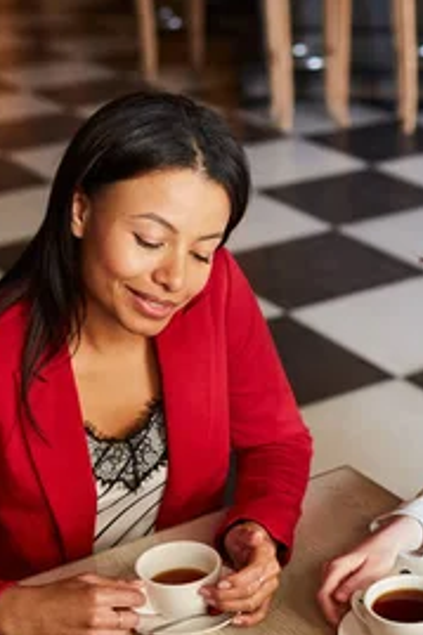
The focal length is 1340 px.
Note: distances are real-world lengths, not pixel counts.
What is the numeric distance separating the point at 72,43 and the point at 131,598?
666 cm

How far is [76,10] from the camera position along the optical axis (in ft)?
28.7

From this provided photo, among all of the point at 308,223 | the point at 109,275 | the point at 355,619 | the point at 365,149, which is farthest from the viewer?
the point at 365,149

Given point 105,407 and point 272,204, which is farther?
point 272,204

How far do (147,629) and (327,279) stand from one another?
2740 mm

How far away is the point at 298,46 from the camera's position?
19.6ft

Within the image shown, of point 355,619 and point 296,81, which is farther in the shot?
point 296,81

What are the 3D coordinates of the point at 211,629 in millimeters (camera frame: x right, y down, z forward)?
(0, 306, 1310)

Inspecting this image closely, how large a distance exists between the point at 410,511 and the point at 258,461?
28 centimetres

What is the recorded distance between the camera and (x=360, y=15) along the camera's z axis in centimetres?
611

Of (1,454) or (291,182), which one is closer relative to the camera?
(1,454)

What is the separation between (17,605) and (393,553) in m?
0.39

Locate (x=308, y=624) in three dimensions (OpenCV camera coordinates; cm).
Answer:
(10, 31, 133)

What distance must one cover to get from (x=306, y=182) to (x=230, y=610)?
147 inches

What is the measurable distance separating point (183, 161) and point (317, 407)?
1725mm

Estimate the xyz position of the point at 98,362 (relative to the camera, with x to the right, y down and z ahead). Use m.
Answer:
(-0.14, 0.05, 1.64)

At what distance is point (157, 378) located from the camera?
1.70 metres

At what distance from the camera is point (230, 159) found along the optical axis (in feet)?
5.19

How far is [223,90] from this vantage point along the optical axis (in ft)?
21.4

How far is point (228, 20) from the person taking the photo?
8317 millimetres

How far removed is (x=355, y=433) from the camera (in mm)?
3044

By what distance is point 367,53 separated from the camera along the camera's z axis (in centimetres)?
616

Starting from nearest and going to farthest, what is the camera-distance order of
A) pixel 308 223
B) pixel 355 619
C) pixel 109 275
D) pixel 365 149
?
pixel 355 619 < pixel 109 275 < pixel 308 223 < pixel 365 149
